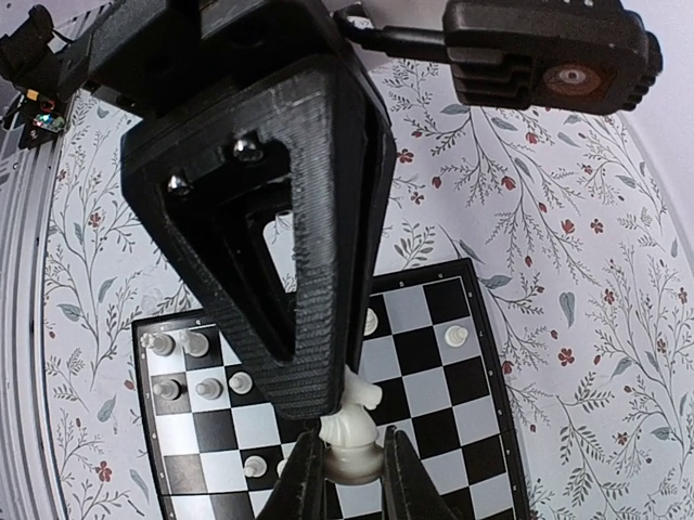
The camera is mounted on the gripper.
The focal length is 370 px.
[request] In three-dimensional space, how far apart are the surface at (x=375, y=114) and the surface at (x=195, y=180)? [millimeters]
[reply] approximately 51 millimeters
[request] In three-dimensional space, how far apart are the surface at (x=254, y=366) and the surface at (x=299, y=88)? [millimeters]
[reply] approximately 63 millimeters
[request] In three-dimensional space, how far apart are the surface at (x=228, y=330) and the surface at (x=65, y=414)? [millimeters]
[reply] approximately 303 millimeters
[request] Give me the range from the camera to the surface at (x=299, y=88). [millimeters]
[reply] approximately 67 millimeters
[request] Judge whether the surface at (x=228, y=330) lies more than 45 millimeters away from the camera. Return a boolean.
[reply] true
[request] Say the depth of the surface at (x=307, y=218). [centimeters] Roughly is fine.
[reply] approximately 7 centimeters
